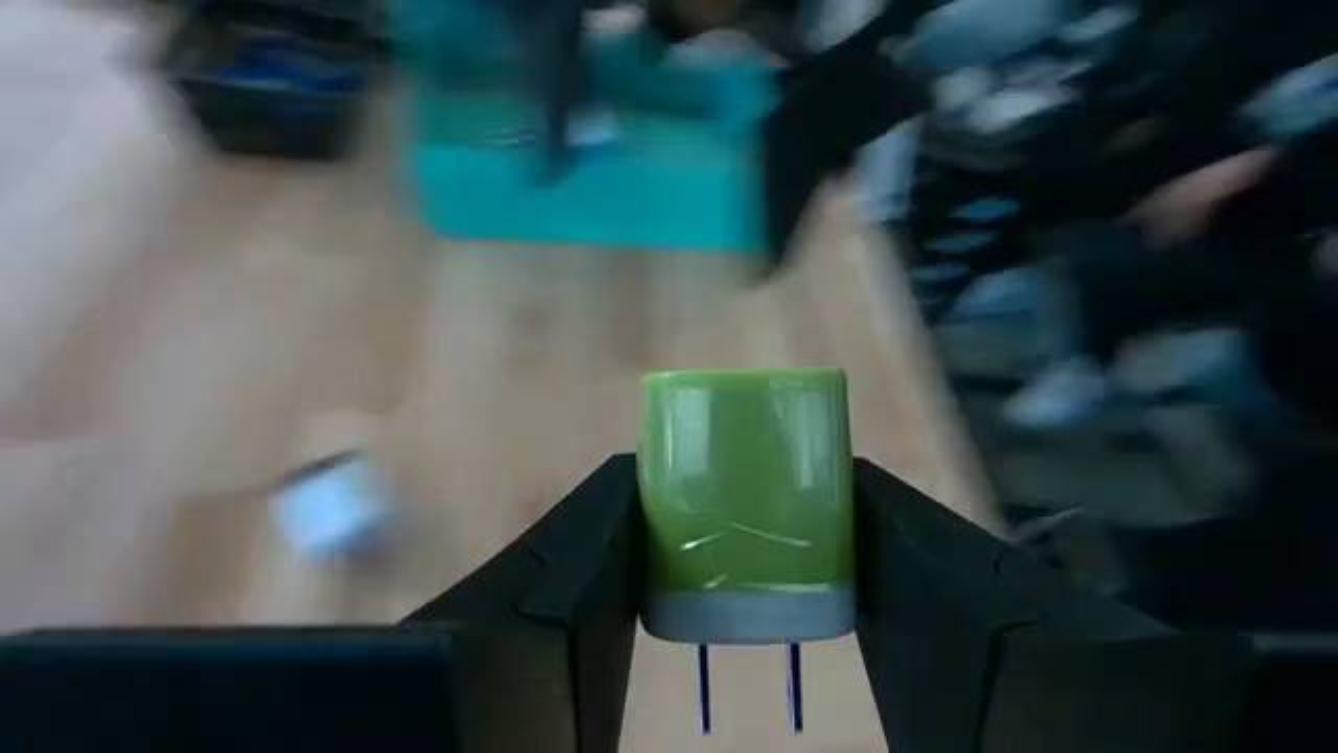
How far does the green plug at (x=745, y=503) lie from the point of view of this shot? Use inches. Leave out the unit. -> 3.4
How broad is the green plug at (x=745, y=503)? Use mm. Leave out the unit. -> 28
